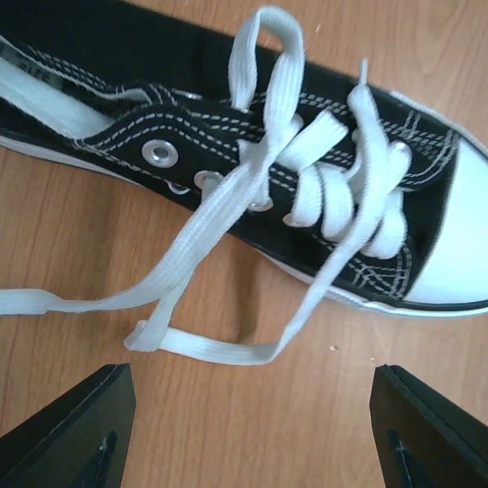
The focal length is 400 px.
When the shoe is dragged toward the photo's centre, which side of it trails, left or right? Format: JSON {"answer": "right"}
Which side edge, left or right, would the shoe leave the frame through if it took the longest horizontal path out? Format: JSON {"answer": "left"}
Of the two upright gridlines in a rule-of-thirds overlay, which one, left or right, is closer to the white toe cap at 481,259? Format: JSON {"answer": "right"}
